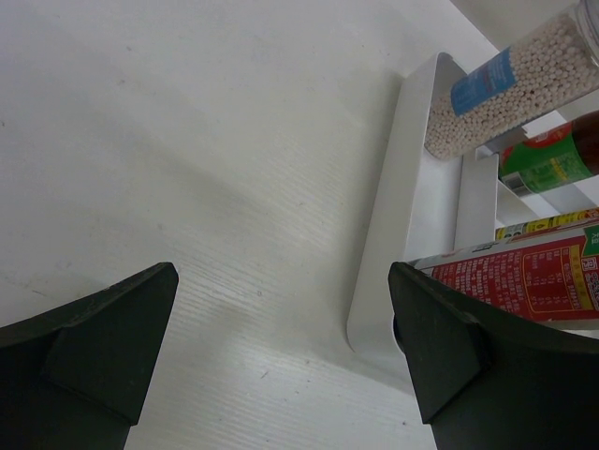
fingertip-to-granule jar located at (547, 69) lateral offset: 17.8 centimeters right
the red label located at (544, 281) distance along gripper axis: 0.5 centimeters
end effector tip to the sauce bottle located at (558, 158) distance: 29.4 centimeters
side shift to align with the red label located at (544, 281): 12.0 centimeters right
